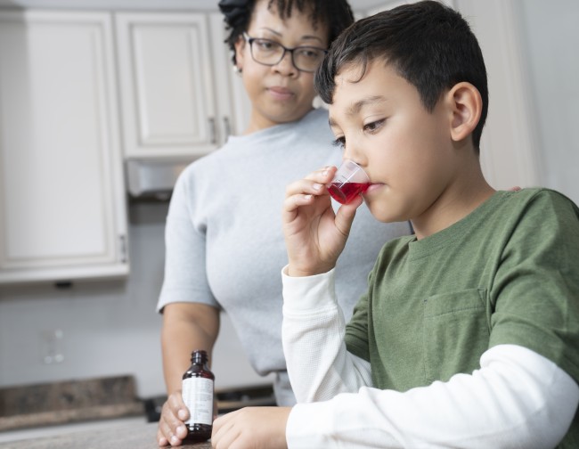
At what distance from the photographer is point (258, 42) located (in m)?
1.33

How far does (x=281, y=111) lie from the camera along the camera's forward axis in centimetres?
135

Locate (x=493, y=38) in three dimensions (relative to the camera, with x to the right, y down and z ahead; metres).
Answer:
(0.78, -0.71, 2.83)

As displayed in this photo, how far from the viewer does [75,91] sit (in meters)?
3.13

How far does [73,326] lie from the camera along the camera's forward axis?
3.33m

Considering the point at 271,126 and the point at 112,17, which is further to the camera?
the point at 112,17

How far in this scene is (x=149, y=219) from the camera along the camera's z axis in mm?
3445

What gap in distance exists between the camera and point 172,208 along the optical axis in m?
1.43

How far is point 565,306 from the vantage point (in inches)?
24.5

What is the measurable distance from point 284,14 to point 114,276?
2.09 m

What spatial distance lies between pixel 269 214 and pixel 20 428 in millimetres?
1776

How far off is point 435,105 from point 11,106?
2.61 metres

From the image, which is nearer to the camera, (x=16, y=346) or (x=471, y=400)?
(x=471, y=400)

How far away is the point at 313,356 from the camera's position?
0.87 metres

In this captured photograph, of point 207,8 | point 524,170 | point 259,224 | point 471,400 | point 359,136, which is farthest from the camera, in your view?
point 207,8

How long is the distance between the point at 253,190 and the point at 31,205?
1959mm

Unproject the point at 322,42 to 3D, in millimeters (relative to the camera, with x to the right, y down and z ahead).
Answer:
(60, -325, 1321)

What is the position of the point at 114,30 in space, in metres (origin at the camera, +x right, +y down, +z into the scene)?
(-0.76, -0.84, 3.21)

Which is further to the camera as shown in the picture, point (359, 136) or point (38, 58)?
point (38, 58)

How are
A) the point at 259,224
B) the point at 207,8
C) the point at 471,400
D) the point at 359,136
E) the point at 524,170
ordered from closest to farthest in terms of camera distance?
the point at 471,400, the point at 359,136, the point at 259,224, the point at 524,170, the point at 207,8

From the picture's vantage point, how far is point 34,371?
3254 mm

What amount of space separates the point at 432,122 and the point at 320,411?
1.18 feet

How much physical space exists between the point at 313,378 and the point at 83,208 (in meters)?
2.38
